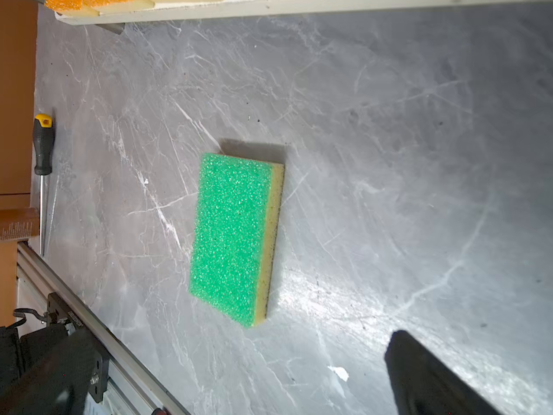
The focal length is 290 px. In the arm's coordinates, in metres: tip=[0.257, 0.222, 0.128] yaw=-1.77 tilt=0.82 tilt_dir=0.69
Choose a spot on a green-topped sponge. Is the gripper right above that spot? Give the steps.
Green-topped sponge: pixel (240, 184)
Where the gripper would land: (358, 266)
Gap right in the image ~ -0.079 m
Gap up in the image ~ 0.048 m
Image right, in the arm's axes = (cos(yaw), sin(yaw)) = (cos(-1.77), sin(-1.77)) = (-0.198, -0.980)
Image up, in the arm's axes = (-sin(yaw), cos(yaw)) = (0.980, -0.198)
Move = gap right * image right + gap up * image up = -0.079 * (-0.198, -0.980) + 0.048 * (0.980, -0.198) = (0.063, 0.068) m
New position = tip + move = (0.257, 0.222) + (0.063, 0.068) = (0.320, 0.290) m
Distance to move = sqrt(0.063**2 + 0.068**2) = 0.093 m
Lined up (within 0.02 m)? 0.093 >= 0.02, so no
